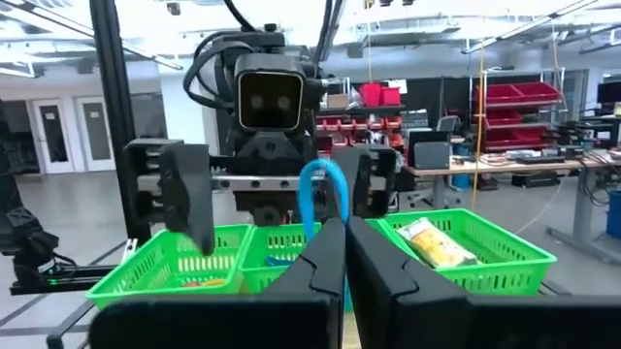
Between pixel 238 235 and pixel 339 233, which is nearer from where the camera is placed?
pixel 339 233

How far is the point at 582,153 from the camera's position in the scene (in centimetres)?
225.8

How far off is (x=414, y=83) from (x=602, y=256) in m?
2.839

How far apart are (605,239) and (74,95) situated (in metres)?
6.280

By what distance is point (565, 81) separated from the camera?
4315 millimetres

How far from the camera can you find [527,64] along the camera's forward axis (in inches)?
175.18

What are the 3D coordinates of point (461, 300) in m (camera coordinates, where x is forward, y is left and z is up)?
(0.037, -0.018, -0.015)

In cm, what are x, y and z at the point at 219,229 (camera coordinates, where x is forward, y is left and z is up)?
(38.5, 11.4, -6.6)

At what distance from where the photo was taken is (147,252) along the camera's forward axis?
0.334 meters

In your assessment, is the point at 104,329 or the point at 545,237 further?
the point at 545,237

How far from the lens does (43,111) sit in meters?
4.370

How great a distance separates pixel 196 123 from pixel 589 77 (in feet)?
18.402

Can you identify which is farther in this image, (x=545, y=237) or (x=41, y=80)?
(x=41, y=80)

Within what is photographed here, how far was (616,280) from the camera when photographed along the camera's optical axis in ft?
6.529

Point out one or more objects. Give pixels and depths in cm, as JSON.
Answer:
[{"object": "yellow packet", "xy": [434, 241], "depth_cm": 30.6}]

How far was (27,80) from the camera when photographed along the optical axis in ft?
14.028

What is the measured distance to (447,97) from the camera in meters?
4.257

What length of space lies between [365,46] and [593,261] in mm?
3530
